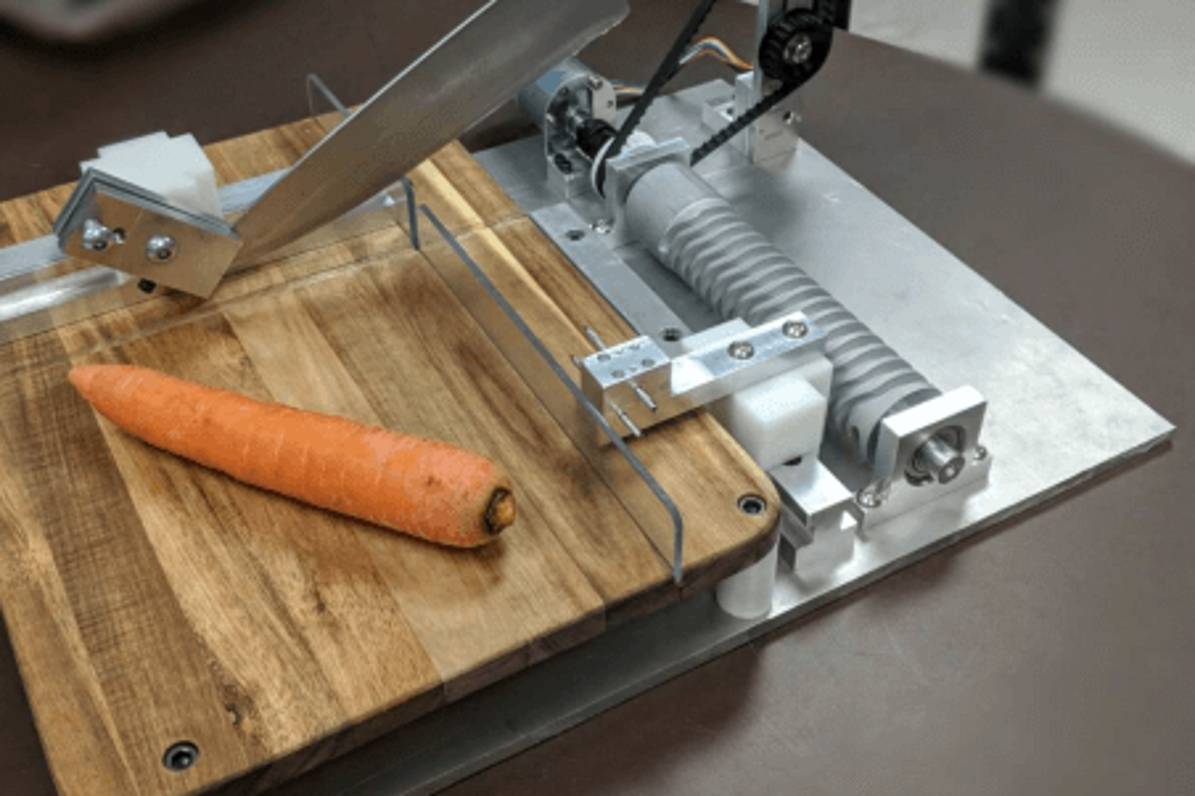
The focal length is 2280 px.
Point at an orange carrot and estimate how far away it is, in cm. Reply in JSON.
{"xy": [310, 456], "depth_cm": 81.0}
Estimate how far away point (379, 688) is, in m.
0.760
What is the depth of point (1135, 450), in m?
0.894
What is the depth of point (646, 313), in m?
0.922
